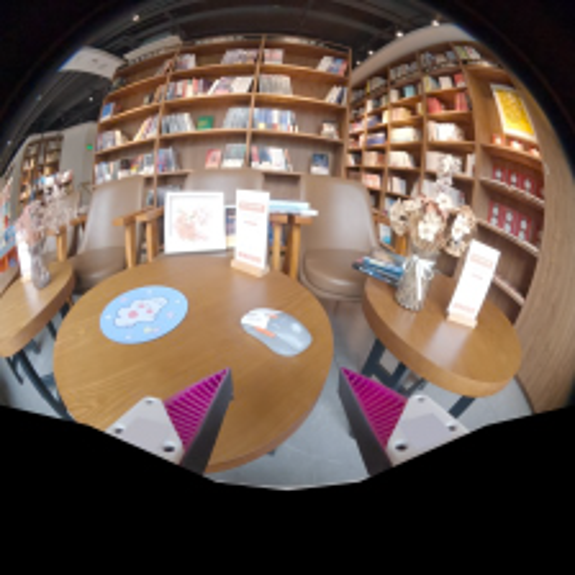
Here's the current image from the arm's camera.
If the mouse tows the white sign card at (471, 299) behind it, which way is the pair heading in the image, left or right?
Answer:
left
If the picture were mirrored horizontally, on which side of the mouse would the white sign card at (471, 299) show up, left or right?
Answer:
left
